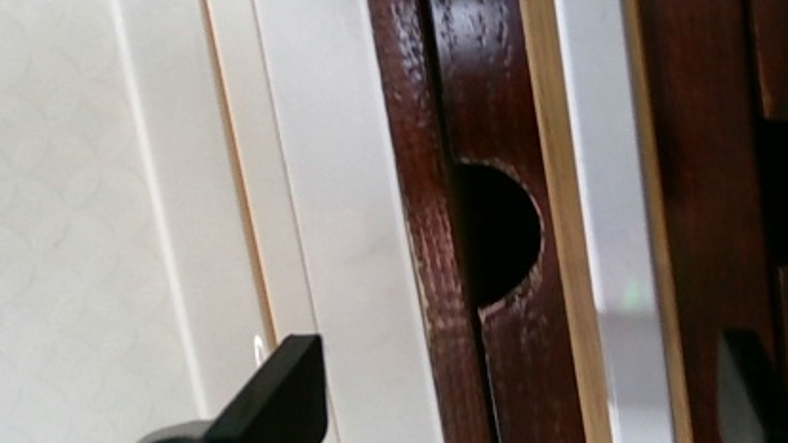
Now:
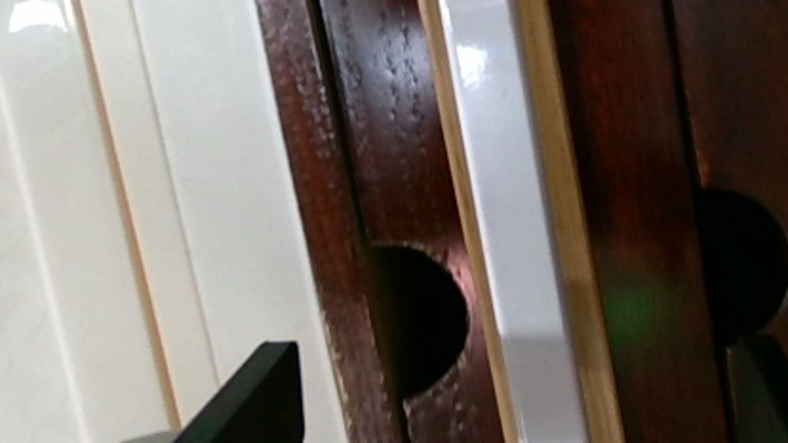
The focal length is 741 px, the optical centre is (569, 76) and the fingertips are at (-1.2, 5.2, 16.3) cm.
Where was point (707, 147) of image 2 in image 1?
[770, 80]
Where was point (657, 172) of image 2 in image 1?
[723, 103]
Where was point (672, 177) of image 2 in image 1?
[737, 109]
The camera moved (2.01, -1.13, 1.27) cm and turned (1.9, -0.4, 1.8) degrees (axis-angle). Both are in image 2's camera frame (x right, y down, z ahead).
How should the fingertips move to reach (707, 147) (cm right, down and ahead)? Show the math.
Same point in image 1: (770, 80)
Lens distortion: small
Corrected for the turn = (770, 80) rotated by (-1.9, 0.4, -1.8) degrees = (776, 98)
Parallax in x = 776 - 707 = 69 px
Pixels from centre = 776 - 569 = 207 px
Depth = (focal length * move right - pixels from centre * move ahead) / parallax = (741 * 2.01 - 207 * 1.27) / 69 = (1489.41 - 262.89) / 69 = 1226.52 / 69 = 17.8 cm
Right of the camera = (x - centre x) * depth / focal length = (707 - 569) * 17.8 / 741 = 3.3 cm
Down from the camera = (y - centre y) * depth / focal length = (147 - 76) * 17.8 / 741 = 1.7 cm
From the fingertips = (right, down, depth) - fingertips = (3.3, 1.7, 17.8) - (-1.2, 5.2, 16.3) = (4.5, -3.5, 1.5) cm
Would closing now pinch that exact spot? no
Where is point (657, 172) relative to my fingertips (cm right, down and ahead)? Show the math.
Same point in image 1: (723, 103)
Lens distortion: small
Corrected for the turn = (723, 103) rotated by (-1.9, 0.4, -1.8) degrees = (730, 123)
Parallax in x = 730 - 657 = 73 px
Pixels from centre = 730 - 569 = 161 px
Depth = (focal length * move right - pixels from centre * move ahead) / parallax = (741 * 2.01 - 161 * 1.27) / 73 = (1489.41 - 204.47) / 73 = 1284.94 / 73 = 17.6 cm
Right of the camera = (x - centre x) * depth / focal length = (657 - 569) * 17.6 / 741 = 2.1 cm
Down from the camera = (y - centre y) * depth / focal length = (172 - 76) * 17.6 / 741 = 2.3 cm
From the fingertips = (right, down, depth) - fingertips = (2.1, 2.3, 17.6) - (-1.2, 5.2, 16.3) = (3.3, -2.9, 1.3) cm
Would closing now pinch that exact spot? no
